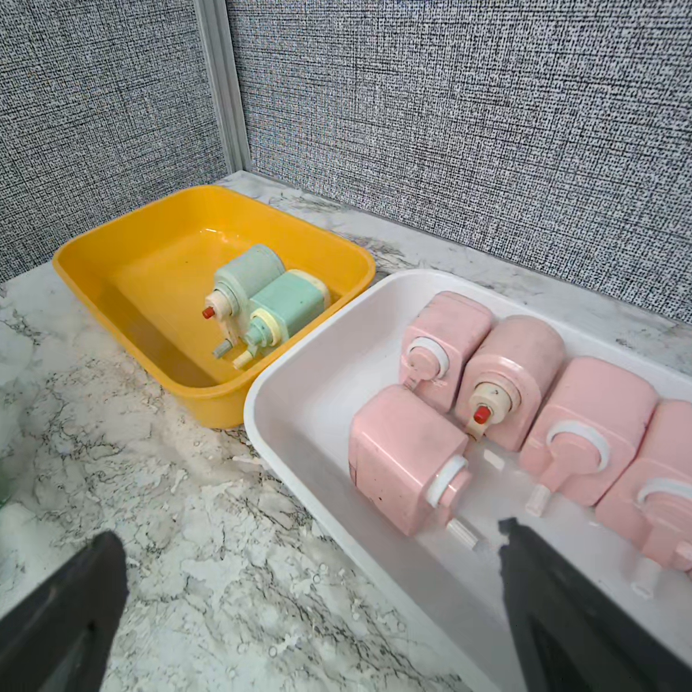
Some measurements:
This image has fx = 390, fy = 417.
**gripper pushed 64 millimeters where it points... still short of the white plastic tray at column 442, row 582? Format: JSON**
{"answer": true}

**How far left or right should I steer the arm to line up with the white plastic tray? Use mm. Format: JSON Positive means left.**
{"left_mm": -88}

